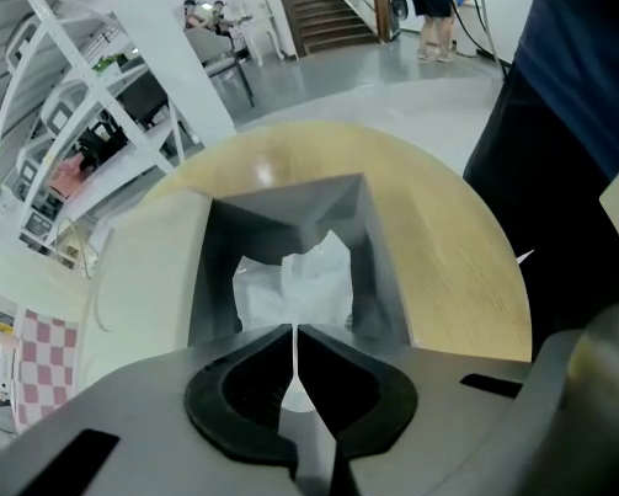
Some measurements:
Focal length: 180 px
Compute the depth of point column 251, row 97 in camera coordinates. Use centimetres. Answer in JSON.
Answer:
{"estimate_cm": 131.7}
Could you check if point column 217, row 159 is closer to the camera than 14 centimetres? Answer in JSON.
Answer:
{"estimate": false}
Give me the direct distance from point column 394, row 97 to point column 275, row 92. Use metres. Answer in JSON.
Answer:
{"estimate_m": 1.019}
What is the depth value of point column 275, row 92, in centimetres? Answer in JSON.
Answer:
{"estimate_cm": 132.4}
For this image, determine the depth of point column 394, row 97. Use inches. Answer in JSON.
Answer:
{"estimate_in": 41.8}
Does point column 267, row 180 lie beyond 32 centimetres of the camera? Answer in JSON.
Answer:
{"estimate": false}
